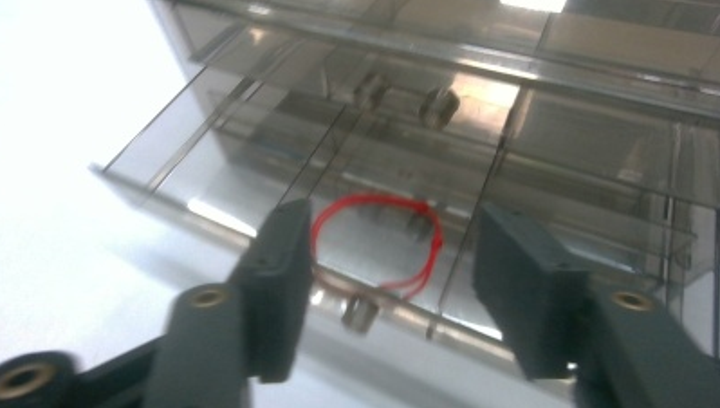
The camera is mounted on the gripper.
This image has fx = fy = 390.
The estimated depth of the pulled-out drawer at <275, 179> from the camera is 24 cm.
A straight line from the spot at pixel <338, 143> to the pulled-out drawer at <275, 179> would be 5 cm long.
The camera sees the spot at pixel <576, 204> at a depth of 22 cm.
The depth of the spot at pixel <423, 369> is 18 cm.
